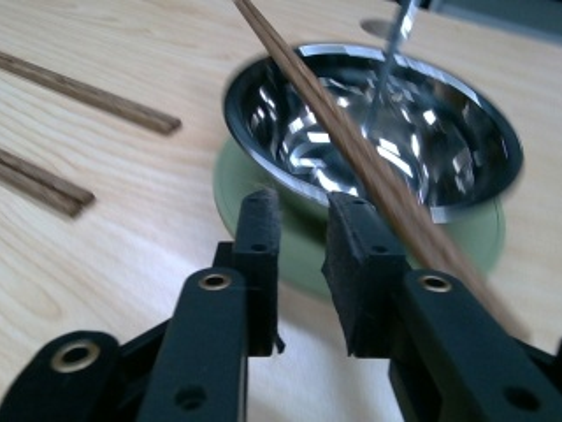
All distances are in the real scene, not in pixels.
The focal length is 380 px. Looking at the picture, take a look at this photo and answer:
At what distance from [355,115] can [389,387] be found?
5.88 inches

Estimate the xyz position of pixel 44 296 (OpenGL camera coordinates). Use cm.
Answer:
(-9.7, -3.5, -15.3)

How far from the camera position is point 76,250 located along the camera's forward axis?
6.68 inches

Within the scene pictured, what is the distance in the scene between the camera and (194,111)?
25.3 centimetres

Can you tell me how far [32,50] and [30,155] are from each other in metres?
0.131

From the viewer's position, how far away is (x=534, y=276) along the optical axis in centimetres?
19.0

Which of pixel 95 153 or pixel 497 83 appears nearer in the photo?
pixel 95 153

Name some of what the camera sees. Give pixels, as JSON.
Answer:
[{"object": "chopstick", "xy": [359, 148]}]

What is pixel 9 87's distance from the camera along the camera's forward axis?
25.1 centimetres

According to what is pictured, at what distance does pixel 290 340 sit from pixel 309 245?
4.7cm

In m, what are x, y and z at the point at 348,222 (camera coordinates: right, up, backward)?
(0.016, -0.003, -0.090)

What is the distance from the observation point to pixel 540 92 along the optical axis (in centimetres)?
32.6

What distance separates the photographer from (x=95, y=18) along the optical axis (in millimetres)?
334

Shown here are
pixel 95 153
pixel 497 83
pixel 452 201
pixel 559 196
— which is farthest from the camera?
pixel 497 83

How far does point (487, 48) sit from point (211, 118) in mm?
297

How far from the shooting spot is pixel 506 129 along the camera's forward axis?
18.2 centimetres

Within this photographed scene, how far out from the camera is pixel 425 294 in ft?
0.226

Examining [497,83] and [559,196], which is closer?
[559,196]
